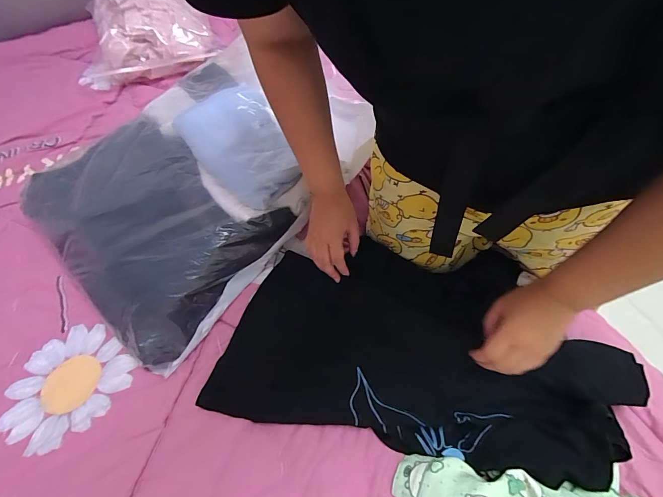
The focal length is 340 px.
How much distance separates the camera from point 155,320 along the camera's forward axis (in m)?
0.51

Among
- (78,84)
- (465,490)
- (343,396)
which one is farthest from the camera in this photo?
(78,84)

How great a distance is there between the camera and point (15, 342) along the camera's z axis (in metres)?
0.57

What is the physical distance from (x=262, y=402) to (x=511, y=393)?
352 millimetres

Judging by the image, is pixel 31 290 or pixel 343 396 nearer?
pixel 343 396

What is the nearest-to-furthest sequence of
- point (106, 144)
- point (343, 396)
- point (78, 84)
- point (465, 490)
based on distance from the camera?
1. point (465, 490)
2. point (343, 396)
3. point (106, 144)
4. point (78, 84)

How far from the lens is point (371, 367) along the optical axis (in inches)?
19.96

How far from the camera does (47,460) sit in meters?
0.48

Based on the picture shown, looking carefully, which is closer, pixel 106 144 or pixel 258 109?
pixel 258 109

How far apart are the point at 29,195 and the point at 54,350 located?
29.1cm

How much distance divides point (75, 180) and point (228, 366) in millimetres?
435

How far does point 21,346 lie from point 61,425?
0.16 metres

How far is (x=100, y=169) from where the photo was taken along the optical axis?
2.003 feet

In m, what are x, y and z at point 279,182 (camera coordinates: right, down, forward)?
(-0.084, -0.110, 0.562)

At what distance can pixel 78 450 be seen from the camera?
0.49 metres

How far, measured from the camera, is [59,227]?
0.58 meters

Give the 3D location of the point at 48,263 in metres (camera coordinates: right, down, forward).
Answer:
(-0.512, 0.027, 0.640)

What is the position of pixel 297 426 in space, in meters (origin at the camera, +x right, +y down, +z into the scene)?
(-0.046, 0.252, 0.479)

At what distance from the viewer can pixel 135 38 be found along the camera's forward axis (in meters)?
0.80

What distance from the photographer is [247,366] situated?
517 millimetres

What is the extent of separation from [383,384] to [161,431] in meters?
0.33

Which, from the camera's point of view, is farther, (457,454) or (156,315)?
(156,315)

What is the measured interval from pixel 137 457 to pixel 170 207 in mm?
362
